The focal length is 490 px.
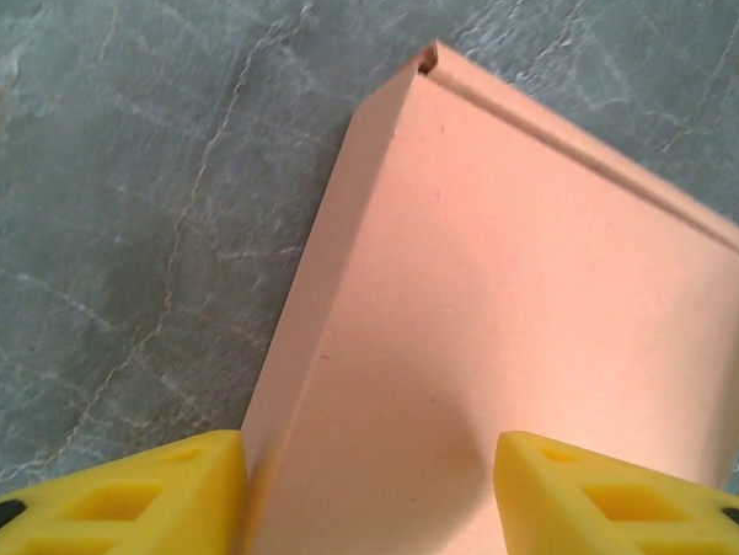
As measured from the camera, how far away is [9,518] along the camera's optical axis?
0.060 meters

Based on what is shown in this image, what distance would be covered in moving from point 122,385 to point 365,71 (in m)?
0.101

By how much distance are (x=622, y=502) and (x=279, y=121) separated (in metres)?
0.108

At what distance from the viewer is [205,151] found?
4.60 inches

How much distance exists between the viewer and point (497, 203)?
0.319 ft

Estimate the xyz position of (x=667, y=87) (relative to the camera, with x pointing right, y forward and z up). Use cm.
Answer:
(10.6, 17.1, 6.7)

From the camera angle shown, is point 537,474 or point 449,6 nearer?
point 537,474

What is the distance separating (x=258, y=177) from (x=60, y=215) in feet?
0.149

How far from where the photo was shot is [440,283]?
0.094 meters

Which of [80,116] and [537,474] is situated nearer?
[537,474]

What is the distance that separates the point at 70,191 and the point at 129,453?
62 mm

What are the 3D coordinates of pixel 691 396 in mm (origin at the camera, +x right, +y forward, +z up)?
(81, 121, -30)

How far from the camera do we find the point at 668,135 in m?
0.172

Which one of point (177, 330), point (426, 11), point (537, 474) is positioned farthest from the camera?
point (426, 11)

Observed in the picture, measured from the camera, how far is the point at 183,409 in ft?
0.384

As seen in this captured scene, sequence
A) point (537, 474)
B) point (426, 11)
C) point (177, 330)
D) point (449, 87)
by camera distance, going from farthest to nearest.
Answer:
point (426, 11) > point (177, 330) > point (449, 87) > point (537, 474)

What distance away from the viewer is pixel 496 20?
0.145 metres

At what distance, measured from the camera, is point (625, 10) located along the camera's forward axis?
163 millimetres

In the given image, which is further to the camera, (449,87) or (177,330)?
(177,330)

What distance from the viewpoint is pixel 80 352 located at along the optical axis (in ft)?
0.356

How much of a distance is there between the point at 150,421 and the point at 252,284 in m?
0.040

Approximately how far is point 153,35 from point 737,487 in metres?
0.252

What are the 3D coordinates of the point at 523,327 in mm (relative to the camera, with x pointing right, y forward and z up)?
(32, 101, -10)
